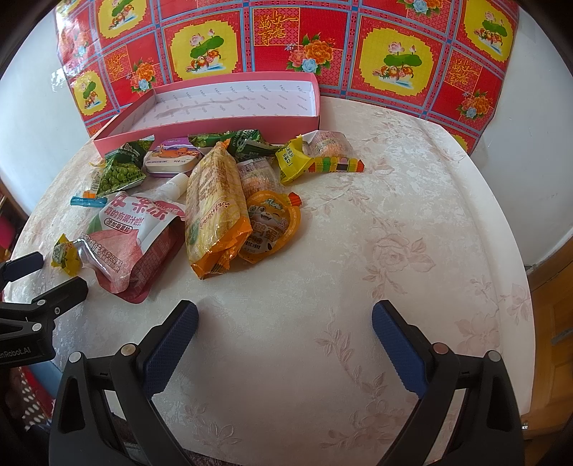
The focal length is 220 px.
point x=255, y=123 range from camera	178mm
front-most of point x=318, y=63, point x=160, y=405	point x=160, y=405
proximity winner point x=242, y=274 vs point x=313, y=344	point x=313, y=344
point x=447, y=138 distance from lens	227mm
